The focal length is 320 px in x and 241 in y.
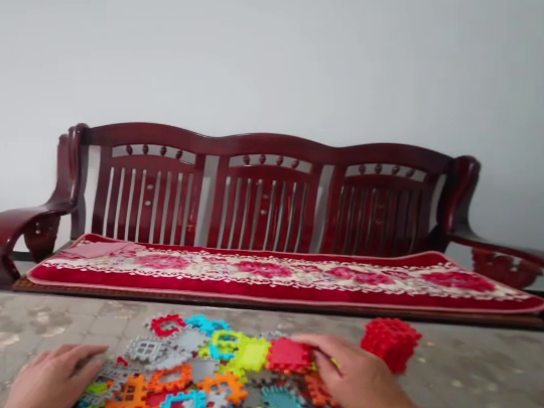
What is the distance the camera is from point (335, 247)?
4.871 feet

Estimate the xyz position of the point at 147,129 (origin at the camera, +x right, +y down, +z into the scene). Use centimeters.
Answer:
(-51.7, -41.3, 127.4)

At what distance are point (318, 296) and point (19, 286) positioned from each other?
0.853 metres

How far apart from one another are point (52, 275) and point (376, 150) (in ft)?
4.574

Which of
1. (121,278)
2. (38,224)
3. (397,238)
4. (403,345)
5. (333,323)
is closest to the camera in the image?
(403,345)

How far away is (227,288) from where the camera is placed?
2.931 feet

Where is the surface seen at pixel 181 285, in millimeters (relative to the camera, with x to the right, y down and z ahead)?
(-255, 306, 851)

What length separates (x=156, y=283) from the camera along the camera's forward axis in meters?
0.827

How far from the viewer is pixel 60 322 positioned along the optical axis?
17.36 inches

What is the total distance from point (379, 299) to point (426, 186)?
832 millimetres

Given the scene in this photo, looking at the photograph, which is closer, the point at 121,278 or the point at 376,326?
the point at 376,326

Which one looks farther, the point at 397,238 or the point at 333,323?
the point at 397,238

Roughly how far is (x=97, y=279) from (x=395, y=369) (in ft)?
2.420

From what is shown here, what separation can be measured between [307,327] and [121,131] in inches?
46.53

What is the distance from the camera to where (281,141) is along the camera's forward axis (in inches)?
55.72

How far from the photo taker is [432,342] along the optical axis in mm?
629

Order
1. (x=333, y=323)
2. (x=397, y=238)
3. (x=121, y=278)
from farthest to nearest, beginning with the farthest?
(x=397, y=238)
(x=121, y=278)
(x=333, y=323)

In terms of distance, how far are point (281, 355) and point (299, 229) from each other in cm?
106.8

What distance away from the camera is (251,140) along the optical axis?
1386 millimetres

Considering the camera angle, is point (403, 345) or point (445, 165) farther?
point (445, 165)

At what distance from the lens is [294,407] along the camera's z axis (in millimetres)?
369

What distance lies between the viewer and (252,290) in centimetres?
91.1

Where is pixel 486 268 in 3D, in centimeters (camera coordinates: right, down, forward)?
(79.2, 33.7, 141.6)
